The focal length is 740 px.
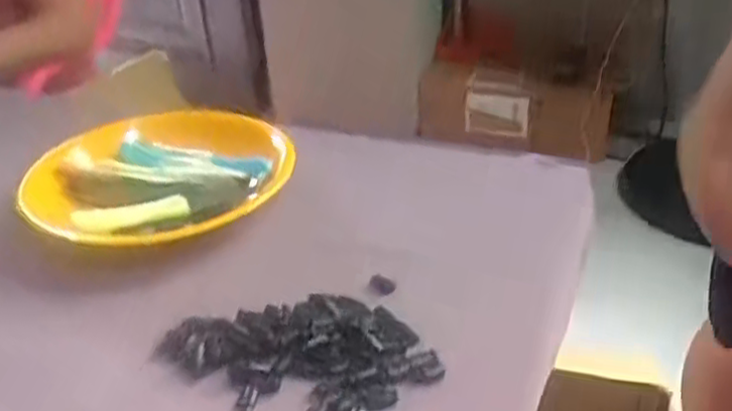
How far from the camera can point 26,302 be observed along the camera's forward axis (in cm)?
58.0

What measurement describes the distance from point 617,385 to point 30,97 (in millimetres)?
881

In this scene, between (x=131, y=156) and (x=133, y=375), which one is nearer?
(x=133, y=375)

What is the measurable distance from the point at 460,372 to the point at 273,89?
147.8 centimetres

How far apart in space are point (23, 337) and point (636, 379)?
0.67 metres

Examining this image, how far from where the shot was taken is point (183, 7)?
205.2 centimetres

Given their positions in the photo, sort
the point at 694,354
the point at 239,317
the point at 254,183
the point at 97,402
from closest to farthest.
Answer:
the point at 694,354
the point at 97,402
the point at 239,317
the point at 254,183

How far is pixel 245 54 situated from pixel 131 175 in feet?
4.23

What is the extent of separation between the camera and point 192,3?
200.5 centimetres

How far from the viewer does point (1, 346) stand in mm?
535

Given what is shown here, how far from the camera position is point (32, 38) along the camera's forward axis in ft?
3.73

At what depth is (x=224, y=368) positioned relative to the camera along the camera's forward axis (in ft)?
1.62

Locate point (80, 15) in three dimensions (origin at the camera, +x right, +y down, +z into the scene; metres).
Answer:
(-0.436, -0.290, 1.123)

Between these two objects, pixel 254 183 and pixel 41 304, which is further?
pixel 254 183

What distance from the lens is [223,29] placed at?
76.85 inches

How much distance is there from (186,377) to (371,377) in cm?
12.4

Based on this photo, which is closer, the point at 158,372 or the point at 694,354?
the point at 694,354

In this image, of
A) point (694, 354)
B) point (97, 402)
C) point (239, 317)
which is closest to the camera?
point (694, 354)

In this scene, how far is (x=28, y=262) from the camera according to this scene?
64.2 cm

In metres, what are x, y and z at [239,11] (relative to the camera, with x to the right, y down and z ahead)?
(-0.317, -0.486, 1.843)

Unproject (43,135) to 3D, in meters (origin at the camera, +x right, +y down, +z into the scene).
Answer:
(-0.451, -0.098, 1.030)

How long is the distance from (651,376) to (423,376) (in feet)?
1.62

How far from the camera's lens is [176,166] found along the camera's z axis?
27.70 inches
